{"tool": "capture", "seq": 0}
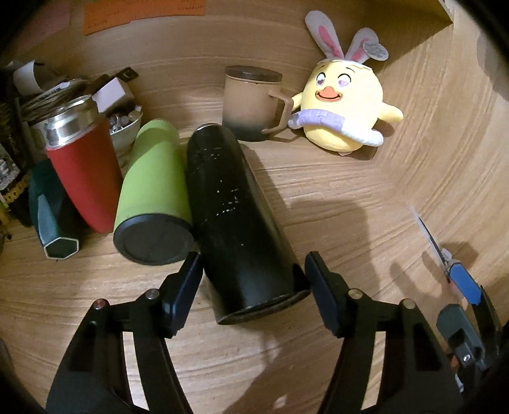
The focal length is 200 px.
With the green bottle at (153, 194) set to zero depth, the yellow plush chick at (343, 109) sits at 0.13 metres.
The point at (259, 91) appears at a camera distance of 0.24 metres.
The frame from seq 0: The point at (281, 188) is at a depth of 0.25 metres.
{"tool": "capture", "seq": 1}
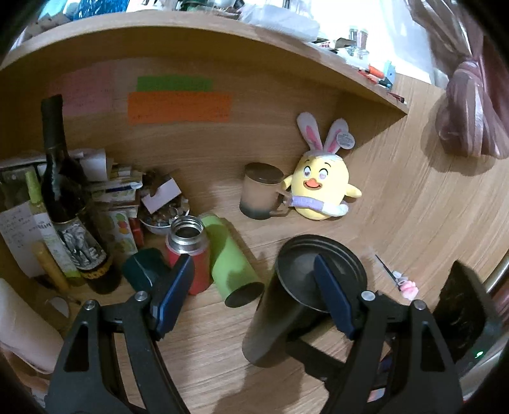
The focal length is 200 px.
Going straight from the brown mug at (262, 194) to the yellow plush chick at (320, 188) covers 0.14 metres.
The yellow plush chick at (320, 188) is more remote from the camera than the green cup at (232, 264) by 0.17 metres.
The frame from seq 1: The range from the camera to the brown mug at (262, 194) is 0.43 metres.
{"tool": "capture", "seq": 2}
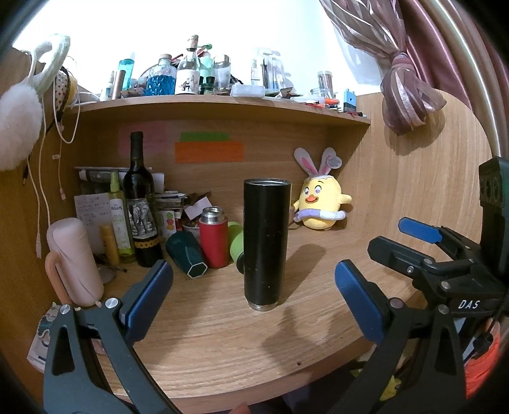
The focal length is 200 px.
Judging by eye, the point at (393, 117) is 0.33 metres from the camera.
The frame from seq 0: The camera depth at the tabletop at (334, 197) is 0.25 metres.
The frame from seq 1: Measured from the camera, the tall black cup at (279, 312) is 0.11 metres away.
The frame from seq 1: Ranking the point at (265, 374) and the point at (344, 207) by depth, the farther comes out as the point at (344, 207).
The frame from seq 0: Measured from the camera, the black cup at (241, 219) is 0.12 metres away.
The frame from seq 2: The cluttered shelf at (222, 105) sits 0.35 metres from the camera.
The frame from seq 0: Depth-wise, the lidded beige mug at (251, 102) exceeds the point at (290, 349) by 0.14 metres.
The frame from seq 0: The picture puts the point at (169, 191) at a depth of 0.13 metres.
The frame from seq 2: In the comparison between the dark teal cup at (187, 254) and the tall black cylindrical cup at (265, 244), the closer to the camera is the tall black cylindrical cup.
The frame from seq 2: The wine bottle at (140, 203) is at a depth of 0.34 metres.
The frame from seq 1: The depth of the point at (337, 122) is 0.47 metres.
